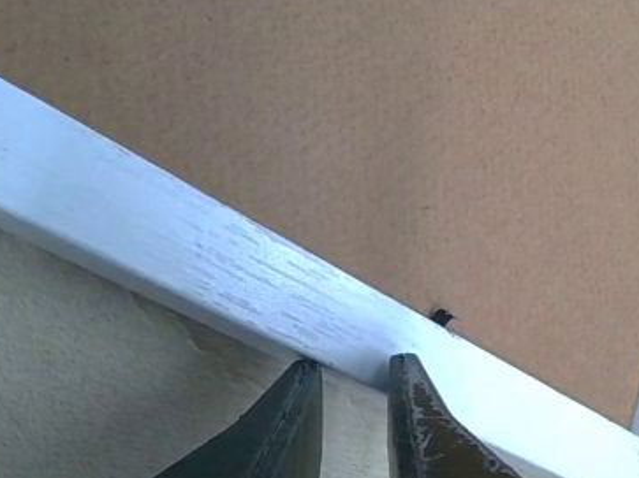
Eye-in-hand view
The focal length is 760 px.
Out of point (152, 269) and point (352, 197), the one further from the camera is point (352, 197).
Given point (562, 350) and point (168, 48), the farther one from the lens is point (562, 350).
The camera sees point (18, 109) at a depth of 13.8 cm.
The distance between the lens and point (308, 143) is 16.6 cm.
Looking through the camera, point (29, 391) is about 14.2 cm away.
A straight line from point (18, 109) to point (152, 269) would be 3.7 cm long.
